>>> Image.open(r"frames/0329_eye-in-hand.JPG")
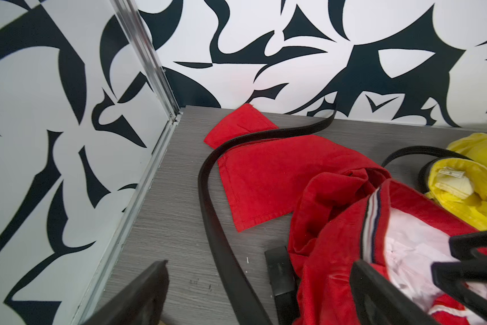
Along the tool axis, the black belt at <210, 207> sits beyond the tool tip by 0.230 m.
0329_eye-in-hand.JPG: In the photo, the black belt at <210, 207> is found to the left of the gripper.
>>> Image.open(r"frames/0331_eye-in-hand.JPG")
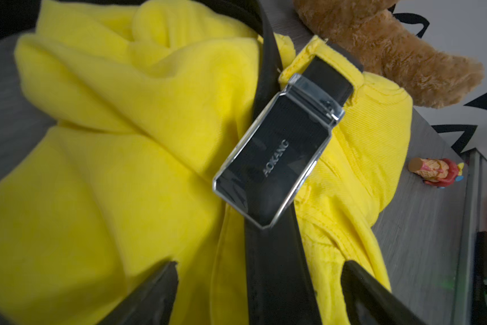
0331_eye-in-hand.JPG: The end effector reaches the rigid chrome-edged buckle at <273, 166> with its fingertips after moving 0.008 m to the right, 0.046 m up and 0.019 m forward.
